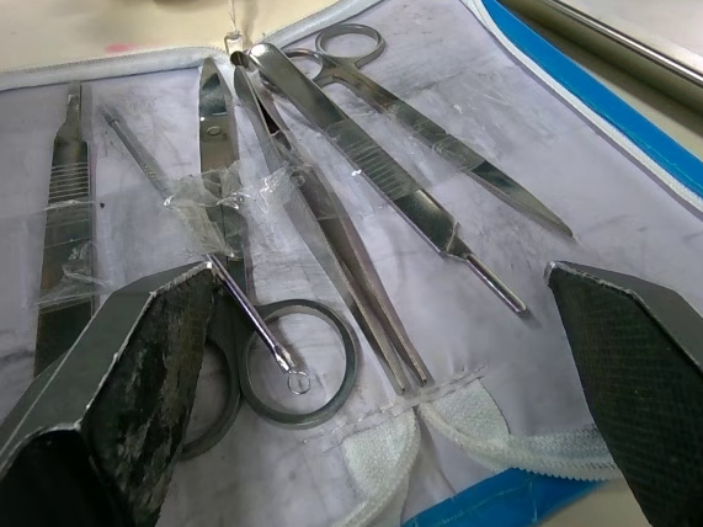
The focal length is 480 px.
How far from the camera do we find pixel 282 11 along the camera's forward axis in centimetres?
20.4

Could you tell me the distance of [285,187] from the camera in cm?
12.0

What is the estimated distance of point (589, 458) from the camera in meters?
0.084

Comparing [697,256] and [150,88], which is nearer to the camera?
[697,256]

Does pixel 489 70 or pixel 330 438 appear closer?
pixel 330 438

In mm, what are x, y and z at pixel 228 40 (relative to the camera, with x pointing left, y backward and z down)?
(49, -186, -89)

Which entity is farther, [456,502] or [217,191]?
[217,191]

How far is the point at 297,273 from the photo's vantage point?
0.108 m

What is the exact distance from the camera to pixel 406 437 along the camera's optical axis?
86 millimetres

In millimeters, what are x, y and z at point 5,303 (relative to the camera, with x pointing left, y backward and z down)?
(73, -99, 9)

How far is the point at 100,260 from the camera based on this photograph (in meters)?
0.106

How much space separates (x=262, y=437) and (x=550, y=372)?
0.184 ft

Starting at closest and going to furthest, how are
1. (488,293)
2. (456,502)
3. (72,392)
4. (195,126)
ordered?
(72,392), (456,502), (488,293), (195,126)

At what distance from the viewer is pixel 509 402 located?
92mm

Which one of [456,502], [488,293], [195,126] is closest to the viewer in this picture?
[456,502]

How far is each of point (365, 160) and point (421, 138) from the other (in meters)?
0.019

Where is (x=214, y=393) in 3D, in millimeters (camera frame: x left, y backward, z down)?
(26, -92, 25)

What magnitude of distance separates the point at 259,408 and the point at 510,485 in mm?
45

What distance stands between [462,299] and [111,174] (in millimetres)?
95

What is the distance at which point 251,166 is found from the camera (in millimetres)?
125

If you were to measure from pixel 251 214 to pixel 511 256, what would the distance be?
6.1 centimetres

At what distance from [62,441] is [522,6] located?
21.7 cm

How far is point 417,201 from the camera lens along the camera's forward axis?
119 millimetres
